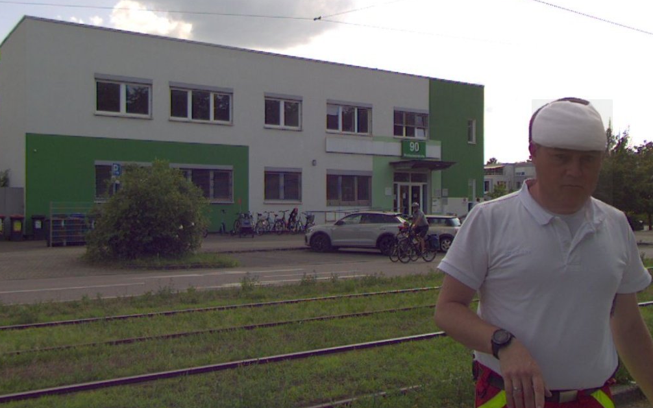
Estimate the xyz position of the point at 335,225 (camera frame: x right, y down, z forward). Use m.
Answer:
(0.29, 0.75, 23.94)

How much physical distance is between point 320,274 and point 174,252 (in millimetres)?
5776

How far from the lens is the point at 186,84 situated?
3090 centimetres

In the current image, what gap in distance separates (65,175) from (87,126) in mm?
2387

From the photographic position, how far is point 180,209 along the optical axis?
1822 centimetres

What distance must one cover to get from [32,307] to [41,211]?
19.7m

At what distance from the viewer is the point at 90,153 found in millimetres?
27920

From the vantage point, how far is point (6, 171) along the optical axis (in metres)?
29.0

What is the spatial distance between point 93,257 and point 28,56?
12.5 m

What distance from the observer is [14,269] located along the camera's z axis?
49.9 ft

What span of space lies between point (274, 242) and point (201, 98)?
15447mm

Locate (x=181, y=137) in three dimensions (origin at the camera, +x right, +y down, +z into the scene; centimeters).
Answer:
(-708, -312, 3062)

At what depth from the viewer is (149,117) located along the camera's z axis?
29.6 metres

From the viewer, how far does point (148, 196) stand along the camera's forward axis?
18.1m

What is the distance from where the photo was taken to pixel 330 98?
3637cm

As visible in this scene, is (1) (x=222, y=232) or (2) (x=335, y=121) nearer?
(1) (x=222, y=232)

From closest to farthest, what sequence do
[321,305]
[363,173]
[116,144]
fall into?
1. [321,305]
2. [116,144]
3. [363,173]

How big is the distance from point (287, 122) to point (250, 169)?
3.47 metres

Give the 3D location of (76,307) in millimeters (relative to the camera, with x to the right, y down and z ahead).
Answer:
(-3452, 1370, 8543)

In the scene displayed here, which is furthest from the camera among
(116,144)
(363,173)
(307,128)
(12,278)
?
(363,173)

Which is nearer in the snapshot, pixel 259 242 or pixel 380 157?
pixel 259 242

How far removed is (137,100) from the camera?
3270 centimetres

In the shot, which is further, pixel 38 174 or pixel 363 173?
pixel 363 173
